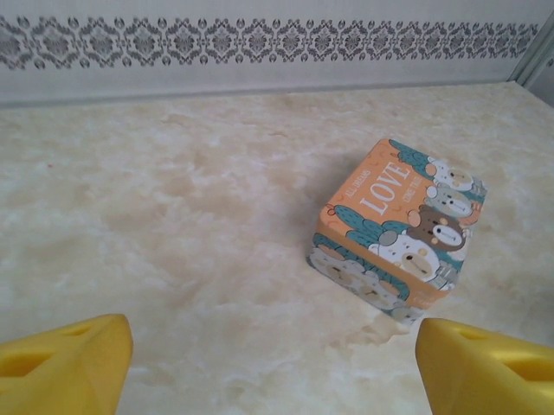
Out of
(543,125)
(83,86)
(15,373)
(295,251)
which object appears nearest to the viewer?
(15,373)

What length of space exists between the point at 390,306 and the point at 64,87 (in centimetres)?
55.6

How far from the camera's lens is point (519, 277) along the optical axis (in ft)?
1.255

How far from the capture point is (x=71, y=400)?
69 millimetres

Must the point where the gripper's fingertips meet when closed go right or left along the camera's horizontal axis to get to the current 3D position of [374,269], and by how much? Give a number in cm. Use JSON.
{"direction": "right", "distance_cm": 9.1}

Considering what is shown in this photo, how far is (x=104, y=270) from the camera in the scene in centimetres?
33.2

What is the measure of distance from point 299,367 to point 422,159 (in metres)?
0.264

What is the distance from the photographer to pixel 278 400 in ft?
0.892

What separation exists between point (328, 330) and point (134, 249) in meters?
0.210

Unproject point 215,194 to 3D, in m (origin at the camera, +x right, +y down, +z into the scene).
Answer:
(-0.067, -0.019, 0.416)

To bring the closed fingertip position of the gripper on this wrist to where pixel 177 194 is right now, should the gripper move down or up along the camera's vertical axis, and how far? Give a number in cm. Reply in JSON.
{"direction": "up", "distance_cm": 5.4}

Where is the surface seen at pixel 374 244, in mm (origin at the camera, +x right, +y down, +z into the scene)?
(90, 30, 297)

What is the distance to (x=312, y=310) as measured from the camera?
328 millimetres

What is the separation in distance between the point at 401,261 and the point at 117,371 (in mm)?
250

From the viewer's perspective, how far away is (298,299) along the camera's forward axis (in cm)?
33.4

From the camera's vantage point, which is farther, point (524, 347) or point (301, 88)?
point (301, 88)

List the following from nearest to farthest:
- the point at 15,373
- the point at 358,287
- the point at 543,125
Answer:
the point at 15,373 < the point at 358,287 < the point at 543,125

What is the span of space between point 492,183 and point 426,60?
332 mm

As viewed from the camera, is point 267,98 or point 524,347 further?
point 267,98

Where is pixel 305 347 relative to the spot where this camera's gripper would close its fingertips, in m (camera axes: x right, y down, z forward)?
(0.029, 0.088, 0.210)

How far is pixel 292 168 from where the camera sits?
466 millimetres

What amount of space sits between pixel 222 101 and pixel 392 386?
18.20 inches

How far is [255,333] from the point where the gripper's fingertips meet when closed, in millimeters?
227

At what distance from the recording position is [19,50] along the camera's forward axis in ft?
1.552

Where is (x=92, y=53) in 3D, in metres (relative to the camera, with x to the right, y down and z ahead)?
(-0.267, -0.235, 0.503)

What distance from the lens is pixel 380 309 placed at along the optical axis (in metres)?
0.336

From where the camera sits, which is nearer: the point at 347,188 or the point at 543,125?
the point at 347,188
